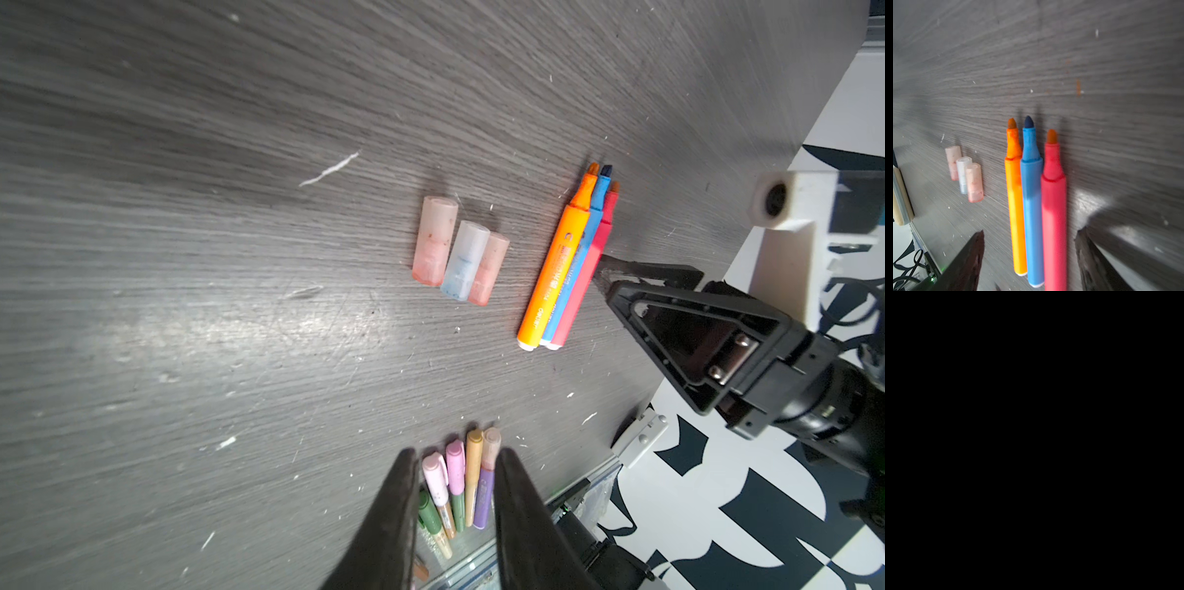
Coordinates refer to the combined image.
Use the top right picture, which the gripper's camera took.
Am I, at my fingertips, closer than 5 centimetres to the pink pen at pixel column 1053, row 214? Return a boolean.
true
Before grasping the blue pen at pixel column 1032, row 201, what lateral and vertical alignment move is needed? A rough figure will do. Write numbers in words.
right: zero centimetres and up: one centimetre
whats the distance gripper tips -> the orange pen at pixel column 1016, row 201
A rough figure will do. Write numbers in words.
three centimetres
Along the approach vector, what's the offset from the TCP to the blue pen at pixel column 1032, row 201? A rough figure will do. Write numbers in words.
two centimetres
